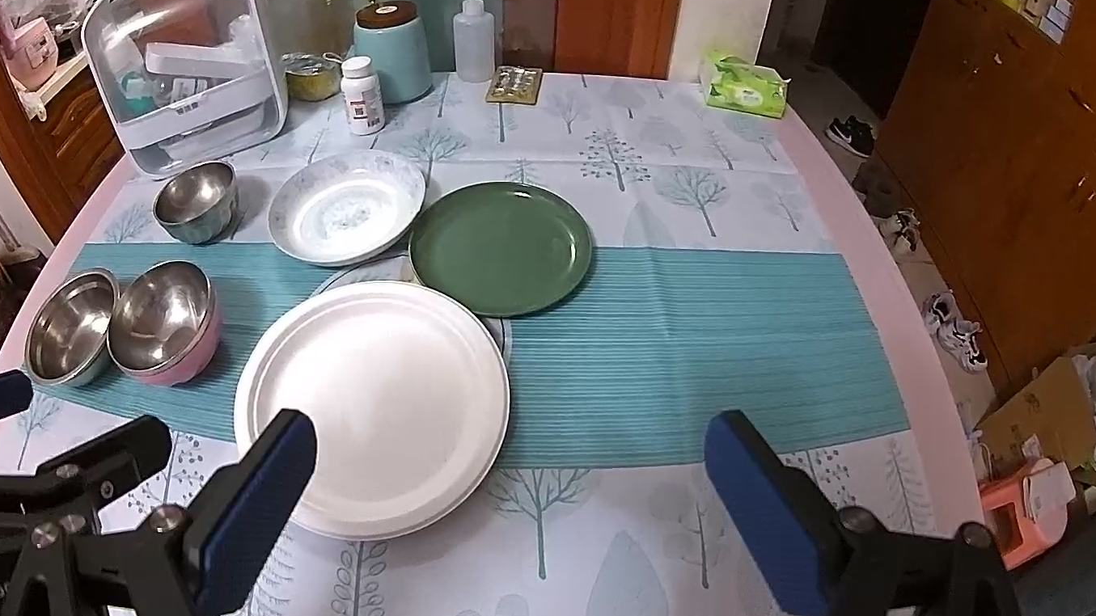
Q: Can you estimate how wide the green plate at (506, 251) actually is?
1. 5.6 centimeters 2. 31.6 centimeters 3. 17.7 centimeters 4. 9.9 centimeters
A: 3.
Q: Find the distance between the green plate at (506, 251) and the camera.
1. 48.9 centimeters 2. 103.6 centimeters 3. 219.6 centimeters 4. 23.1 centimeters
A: 1.
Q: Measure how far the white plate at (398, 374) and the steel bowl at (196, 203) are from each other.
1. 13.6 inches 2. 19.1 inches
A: 1.
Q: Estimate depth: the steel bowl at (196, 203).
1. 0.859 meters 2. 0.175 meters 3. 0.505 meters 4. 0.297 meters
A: 3.
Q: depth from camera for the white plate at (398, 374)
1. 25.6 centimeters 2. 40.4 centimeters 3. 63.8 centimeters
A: 2.
